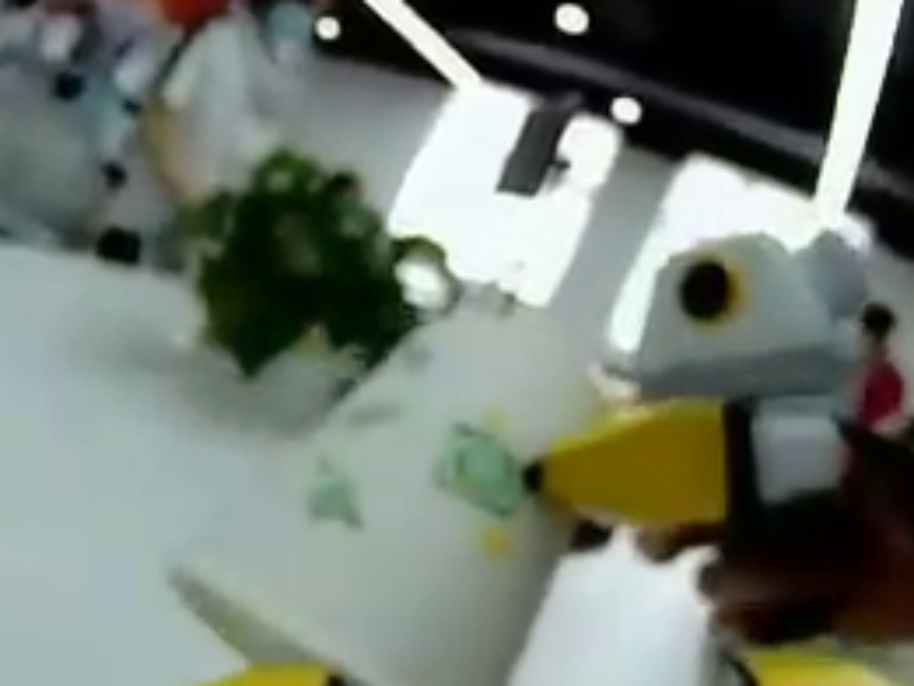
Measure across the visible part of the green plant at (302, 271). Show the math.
True size ≈ 24.0 cm
Edge pixels: (221, 348), (371, 206)
Apparent size = √((371 - 221)² + (348 - 206)²) = 207 px
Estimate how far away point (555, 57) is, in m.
5.037
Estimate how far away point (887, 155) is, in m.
4.357
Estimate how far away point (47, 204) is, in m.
2.186
